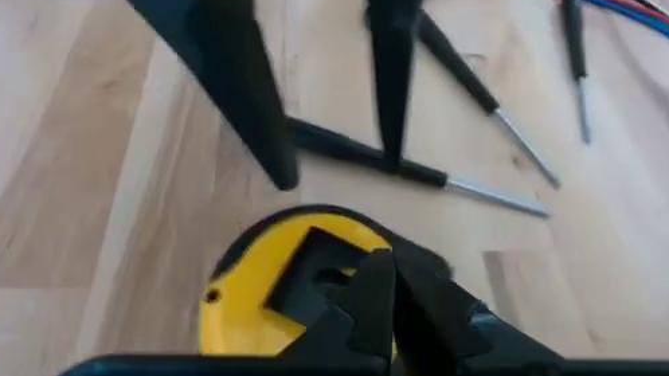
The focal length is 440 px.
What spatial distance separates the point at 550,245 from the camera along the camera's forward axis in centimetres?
22.7

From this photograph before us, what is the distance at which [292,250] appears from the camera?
147 millimetres

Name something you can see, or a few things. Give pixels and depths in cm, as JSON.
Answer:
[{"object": "tape measure", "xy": [284, 282], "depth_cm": 13.8}]

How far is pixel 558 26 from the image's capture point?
34.6 centimetres

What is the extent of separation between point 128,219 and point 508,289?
18.2cm

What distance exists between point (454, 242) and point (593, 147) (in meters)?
0.131

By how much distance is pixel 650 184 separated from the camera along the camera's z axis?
0.262 metres

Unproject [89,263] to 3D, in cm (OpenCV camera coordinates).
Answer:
(-10.4, 3.2, 18.8)

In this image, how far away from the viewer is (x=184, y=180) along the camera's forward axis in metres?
0.217

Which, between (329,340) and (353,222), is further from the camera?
(353,222)

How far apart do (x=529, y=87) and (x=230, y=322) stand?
259 mm

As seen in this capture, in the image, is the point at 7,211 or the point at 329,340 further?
the point at 7,211

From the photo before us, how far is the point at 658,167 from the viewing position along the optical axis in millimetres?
273

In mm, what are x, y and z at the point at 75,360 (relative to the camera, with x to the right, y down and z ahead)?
(-98, 65, 167)

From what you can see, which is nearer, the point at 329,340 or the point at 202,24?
the point at 329,340

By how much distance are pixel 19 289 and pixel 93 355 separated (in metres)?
0.043

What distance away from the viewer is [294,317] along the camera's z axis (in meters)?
0.133

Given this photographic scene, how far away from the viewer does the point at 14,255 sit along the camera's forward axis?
0.608 feet
